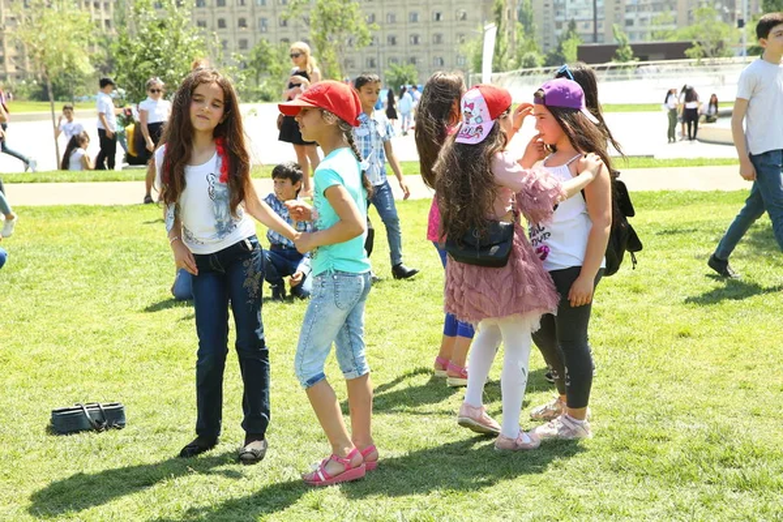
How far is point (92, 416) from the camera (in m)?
5.461
